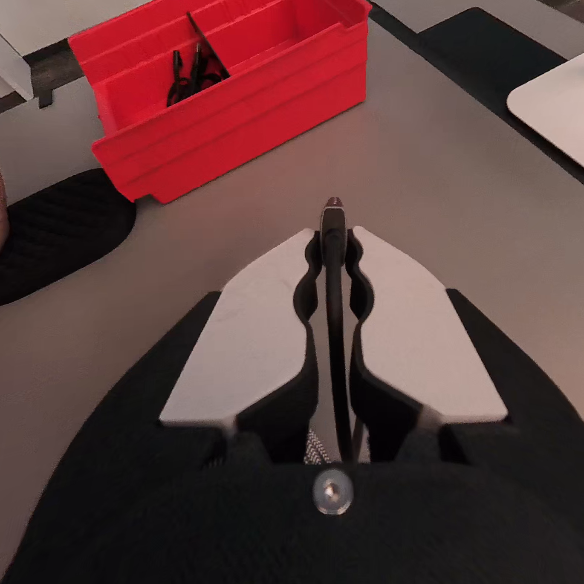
In this image, the depth of the spot at pixel <241, 350> is roughly 0.082 m.
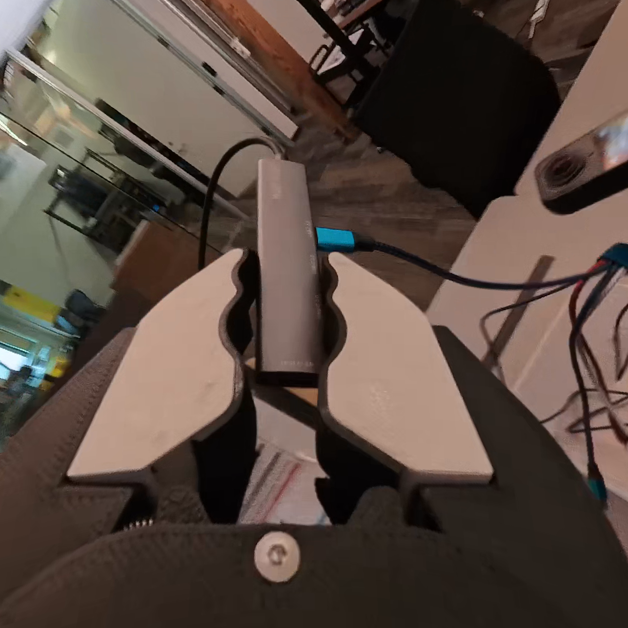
In this image, the depth of the spot at pixel <586, 415> is roughly 0.505 m.
